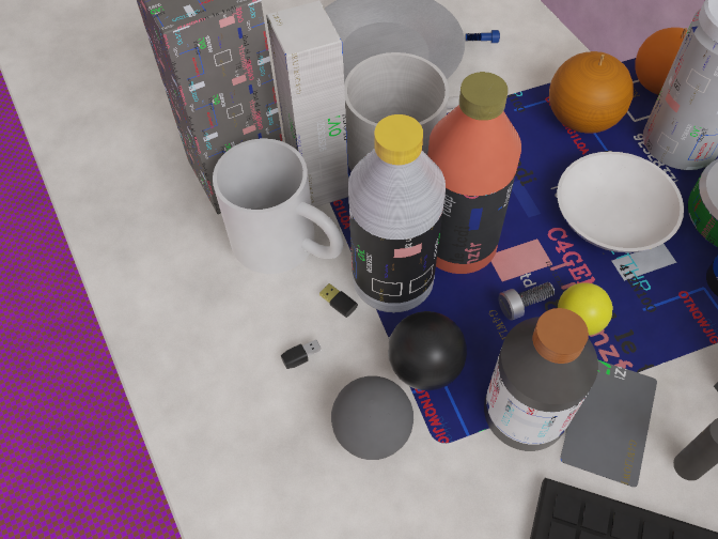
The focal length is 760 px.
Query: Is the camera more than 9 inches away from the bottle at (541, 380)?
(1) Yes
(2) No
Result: 1
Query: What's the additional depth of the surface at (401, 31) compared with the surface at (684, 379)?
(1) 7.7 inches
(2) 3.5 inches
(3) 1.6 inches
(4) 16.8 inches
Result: 1
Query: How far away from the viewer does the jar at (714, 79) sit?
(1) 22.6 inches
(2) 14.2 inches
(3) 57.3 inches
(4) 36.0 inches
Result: 1
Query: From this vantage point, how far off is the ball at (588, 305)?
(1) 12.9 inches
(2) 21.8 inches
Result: 2
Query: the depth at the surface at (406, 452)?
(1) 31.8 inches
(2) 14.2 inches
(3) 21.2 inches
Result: 3
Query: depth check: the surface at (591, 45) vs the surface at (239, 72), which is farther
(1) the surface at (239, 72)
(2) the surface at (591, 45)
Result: 2
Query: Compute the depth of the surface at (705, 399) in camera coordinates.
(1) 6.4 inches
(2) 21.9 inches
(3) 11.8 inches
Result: 2
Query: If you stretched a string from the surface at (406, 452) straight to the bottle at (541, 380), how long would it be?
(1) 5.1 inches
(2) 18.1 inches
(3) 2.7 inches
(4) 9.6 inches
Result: 1
